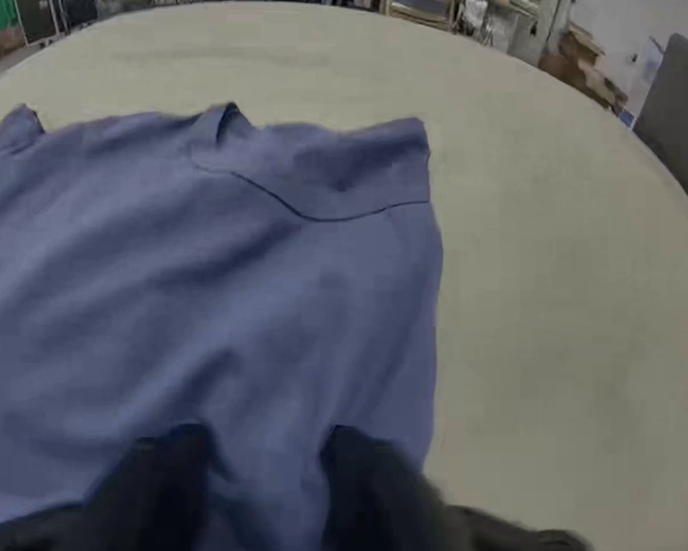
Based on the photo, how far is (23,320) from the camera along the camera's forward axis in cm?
11.3

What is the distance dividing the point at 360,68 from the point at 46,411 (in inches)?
16.70

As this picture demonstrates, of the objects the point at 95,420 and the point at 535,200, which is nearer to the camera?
the point at 95,420

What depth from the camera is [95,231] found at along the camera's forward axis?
0.481 ft

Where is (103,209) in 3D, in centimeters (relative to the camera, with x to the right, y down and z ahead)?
(-14.3, -4.3, 15.6)

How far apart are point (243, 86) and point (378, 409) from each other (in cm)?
28.0

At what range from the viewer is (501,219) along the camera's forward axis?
0.655 feet

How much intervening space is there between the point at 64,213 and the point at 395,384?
0.226 meters

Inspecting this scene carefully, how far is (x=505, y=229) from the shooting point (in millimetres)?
194

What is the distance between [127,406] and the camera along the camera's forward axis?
0.114 metres

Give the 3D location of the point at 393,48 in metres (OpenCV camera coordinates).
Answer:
(0.101, -0.365, 0.451)

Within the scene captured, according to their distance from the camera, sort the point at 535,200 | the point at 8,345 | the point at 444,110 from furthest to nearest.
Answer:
the point at 444,110 > the point at 535,200 > the point at 8,345

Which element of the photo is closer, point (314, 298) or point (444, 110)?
point (314, 298)

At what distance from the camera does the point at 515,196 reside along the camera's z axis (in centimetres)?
22.3

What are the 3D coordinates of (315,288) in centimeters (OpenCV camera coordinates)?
(-1.4, 0.6, 16.4)

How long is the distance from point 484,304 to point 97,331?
0.194m

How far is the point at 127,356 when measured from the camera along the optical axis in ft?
0.412

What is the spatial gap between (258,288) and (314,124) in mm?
135

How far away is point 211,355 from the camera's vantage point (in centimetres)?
13.5

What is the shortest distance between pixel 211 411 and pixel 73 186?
0.186 metres

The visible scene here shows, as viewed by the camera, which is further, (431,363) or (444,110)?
(444,110)

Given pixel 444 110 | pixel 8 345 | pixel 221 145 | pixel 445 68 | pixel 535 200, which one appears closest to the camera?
pixel 8 345

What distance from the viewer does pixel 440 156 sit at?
0.755 ft
